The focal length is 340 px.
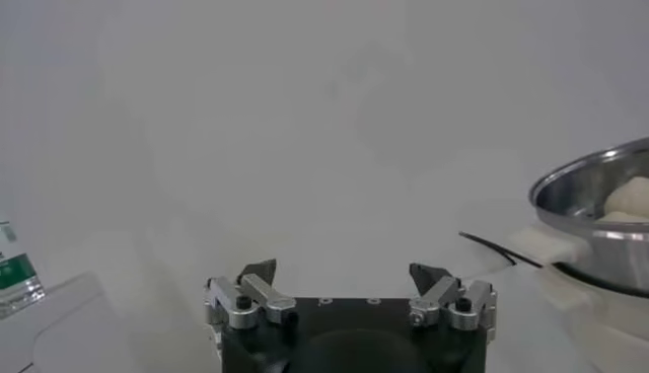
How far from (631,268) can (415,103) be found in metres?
0.427

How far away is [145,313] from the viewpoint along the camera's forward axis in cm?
71.3

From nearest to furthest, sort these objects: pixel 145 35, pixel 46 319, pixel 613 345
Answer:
pixel 613 345 → pixel 46 319 → pixel 145 35

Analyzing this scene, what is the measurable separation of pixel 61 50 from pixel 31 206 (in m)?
0.320

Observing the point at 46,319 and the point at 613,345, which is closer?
the point at 613,345

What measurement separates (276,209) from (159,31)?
0.404 meters

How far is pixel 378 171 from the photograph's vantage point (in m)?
0.660

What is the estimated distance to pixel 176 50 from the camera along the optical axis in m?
0.633

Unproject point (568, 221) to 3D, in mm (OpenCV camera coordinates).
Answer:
(253, 31, 344)

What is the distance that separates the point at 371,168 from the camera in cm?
65.9

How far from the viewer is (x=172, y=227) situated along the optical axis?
68.3cm

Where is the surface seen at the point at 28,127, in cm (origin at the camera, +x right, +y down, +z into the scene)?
(-58.8, -12.9, 65.9)

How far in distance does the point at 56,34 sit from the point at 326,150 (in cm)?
56.1

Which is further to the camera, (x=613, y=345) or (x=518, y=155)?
(x=518, y=155)

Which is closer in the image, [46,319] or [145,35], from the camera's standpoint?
[46,319]

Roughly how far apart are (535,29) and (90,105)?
86.5cm

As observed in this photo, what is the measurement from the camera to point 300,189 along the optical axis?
666 millimetres

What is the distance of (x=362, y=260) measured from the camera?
0.688 meters

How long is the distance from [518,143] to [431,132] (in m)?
0.174

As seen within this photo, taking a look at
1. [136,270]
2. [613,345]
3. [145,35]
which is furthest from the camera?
[136,270]

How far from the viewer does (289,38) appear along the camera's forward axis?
0.627 metres

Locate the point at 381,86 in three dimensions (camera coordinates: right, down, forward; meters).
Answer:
(0.109, -0.200, 0.636)

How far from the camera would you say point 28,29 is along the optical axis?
2.081 ft
